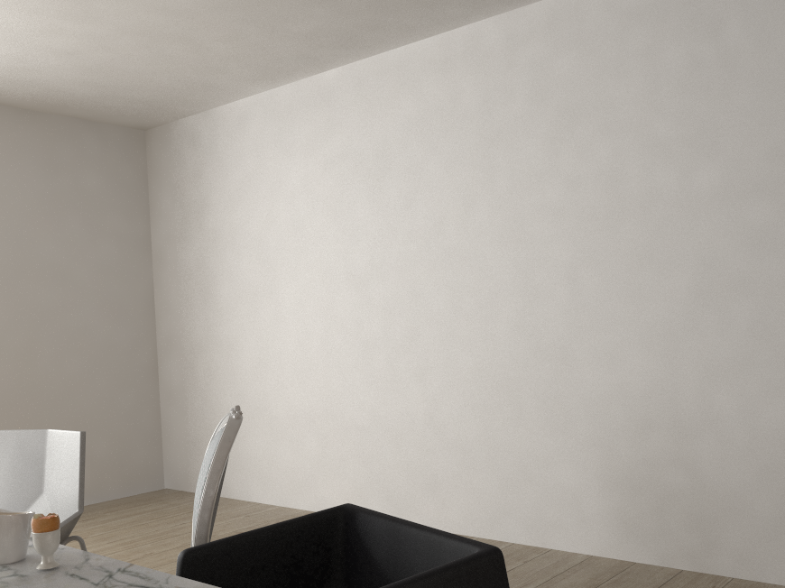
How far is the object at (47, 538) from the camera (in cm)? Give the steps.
Opposite edges: (45, 514), (46, 569)
Physical size ≈ 10.4 cm
Size in the image = √((46 − 45)² + (569 − 514)²) = 55 px
Focal length ≈ 800 px
Depth = focal length × physical size ÷ size in the image = 800 × 10.4 ÷ 55 = 151.3 cm
